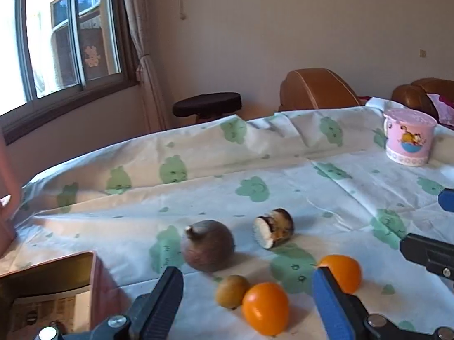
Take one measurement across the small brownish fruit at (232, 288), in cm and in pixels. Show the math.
Physical size ≈ 2.9 cm
Opposite edges: (222, 307), (240, 275)
Size in the image = sqrt((240 - 222)^2 + (307 - 275)^2) = 37 px
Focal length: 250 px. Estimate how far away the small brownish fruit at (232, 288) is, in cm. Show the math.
Depth = focal length * physical size / size in the image = 250 * 2.9 / 37 = 19.6 cm
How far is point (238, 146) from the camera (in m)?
0.40
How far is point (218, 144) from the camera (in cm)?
40.3
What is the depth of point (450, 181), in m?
0.32
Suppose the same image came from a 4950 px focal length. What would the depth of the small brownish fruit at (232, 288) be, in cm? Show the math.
Depth = focal length * physical size / size in the image = 4950 * 2.9 / 37 = 388.0 cm
